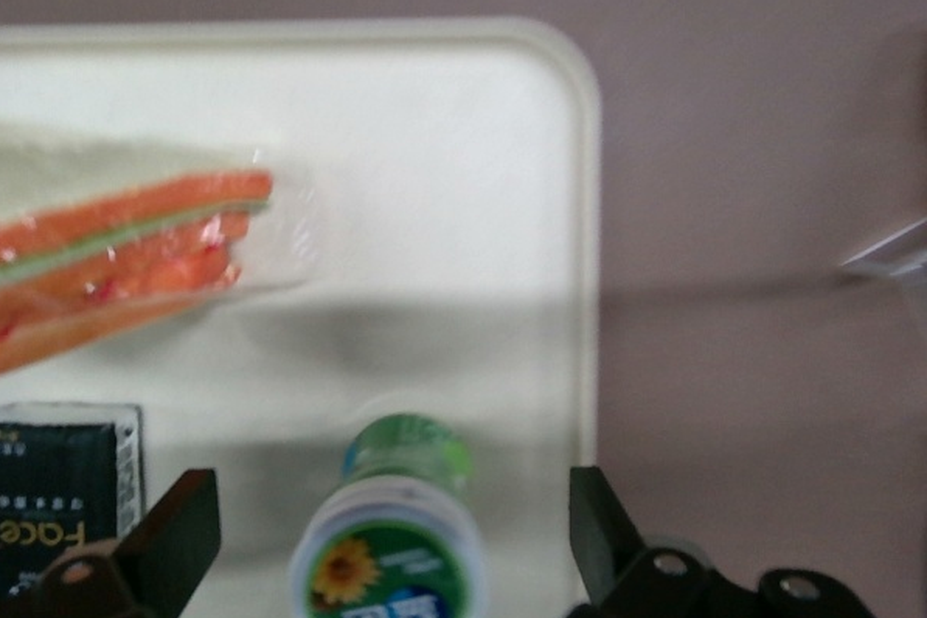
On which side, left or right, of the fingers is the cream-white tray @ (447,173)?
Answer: right
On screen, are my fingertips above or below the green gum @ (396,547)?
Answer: above
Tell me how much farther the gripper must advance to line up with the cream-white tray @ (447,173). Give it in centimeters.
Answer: 9.3cm
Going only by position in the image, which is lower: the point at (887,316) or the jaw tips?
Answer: the jaw tips
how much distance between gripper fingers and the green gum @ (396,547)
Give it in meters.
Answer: 0.023m
